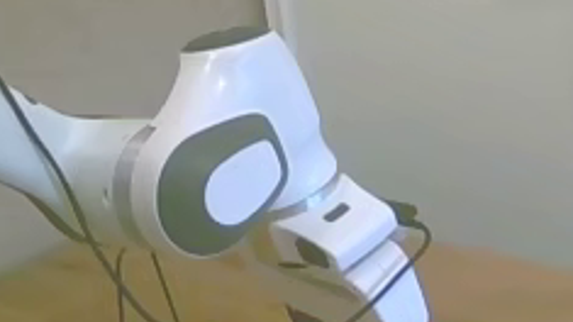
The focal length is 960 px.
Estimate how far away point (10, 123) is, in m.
0.65
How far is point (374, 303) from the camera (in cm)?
68.9
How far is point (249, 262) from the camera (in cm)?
83.2
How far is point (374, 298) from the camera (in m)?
0.69
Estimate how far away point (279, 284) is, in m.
0.81
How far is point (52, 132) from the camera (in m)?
0.68
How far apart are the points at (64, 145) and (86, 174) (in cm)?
3.3
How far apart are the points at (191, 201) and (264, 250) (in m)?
0.13
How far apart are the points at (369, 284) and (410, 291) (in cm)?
3.7
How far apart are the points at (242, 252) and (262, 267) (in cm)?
2.5
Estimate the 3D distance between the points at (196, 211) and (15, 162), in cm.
13.6
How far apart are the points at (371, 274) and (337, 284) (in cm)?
5.1
